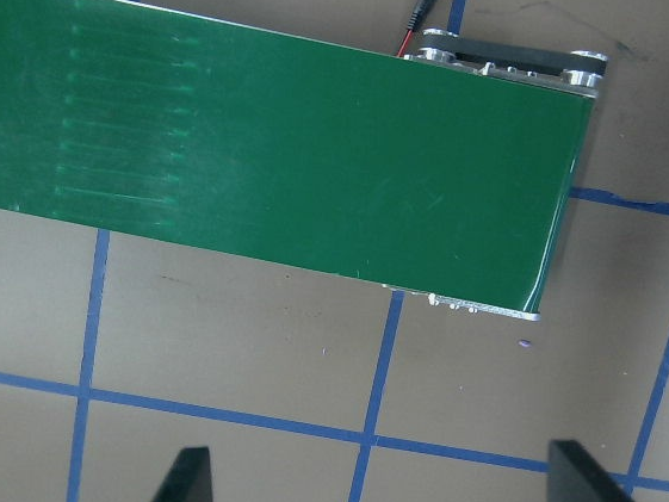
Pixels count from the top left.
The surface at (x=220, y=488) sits 0.487 meters from the camera.
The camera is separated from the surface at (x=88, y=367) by 0.466 meters.
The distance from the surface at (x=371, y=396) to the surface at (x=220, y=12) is 0.333 meters.
